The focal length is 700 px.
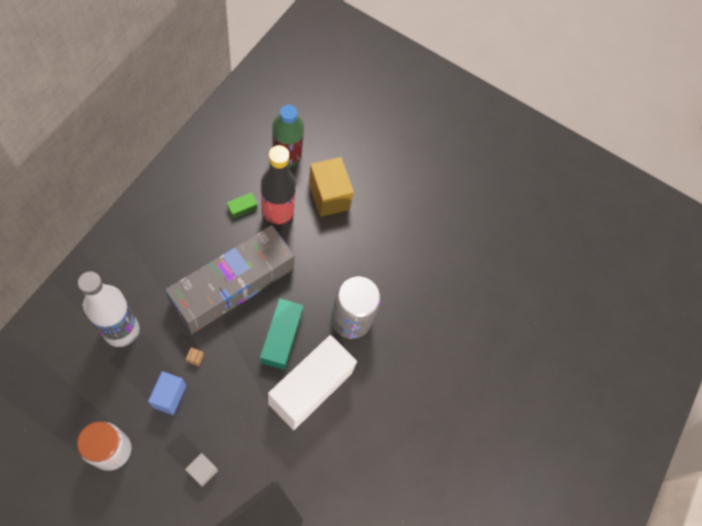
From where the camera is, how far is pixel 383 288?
4.236 feet

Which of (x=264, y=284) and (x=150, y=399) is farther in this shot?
(x=264, y=284)

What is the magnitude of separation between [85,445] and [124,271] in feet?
1.08

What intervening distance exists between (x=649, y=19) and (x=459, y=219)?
157.6cm

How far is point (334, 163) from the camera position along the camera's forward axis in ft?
4.27

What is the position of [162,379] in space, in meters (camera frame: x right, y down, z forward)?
(-0.303, 0.188, 1.132)

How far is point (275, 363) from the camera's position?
1.19 metres

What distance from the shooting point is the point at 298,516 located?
111.7 centimetres

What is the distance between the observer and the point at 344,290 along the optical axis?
1145 mm

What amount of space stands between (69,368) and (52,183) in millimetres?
555

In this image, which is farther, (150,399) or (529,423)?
(529,423)

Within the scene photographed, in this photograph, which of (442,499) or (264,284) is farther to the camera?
(264,284)

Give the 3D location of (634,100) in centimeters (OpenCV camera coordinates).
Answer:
(94.0, -53.8, 229.9)

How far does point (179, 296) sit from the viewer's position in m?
1.18

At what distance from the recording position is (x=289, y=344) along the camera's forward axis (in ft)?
3.92

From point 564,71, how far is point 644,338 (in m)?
1.28

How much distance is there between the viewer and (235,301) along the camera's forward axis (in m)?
1.22

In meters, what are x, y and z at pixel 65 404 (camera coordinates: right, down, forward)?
(-0.467, 0.231, 1.153)

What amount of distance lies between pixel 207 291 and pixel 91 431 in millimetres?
284

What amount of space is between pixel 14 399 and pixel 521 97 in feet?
5.69

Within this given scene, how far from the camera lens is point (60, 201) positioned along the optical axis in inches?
64.09
